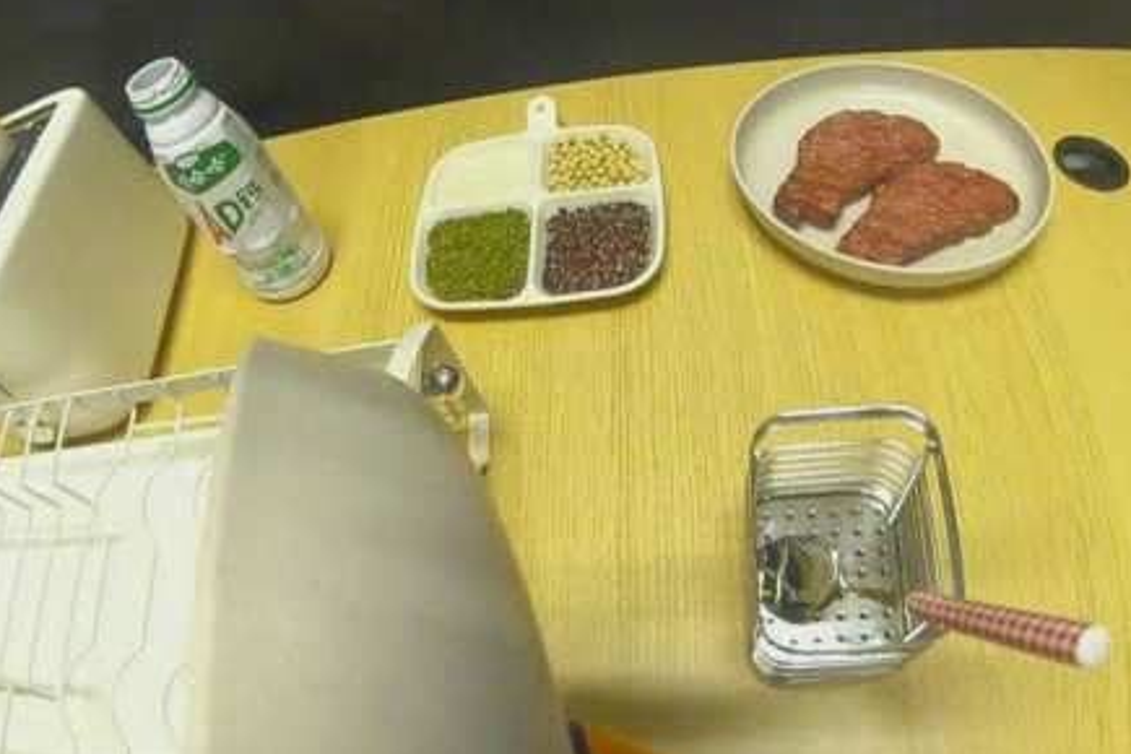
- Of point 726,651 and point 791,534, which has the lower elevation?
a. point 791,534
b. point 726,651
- b
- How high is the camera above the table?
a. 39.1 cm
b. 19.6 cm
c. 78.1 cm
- a
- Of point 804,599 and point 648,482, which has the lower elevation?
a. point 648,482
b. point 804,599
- a
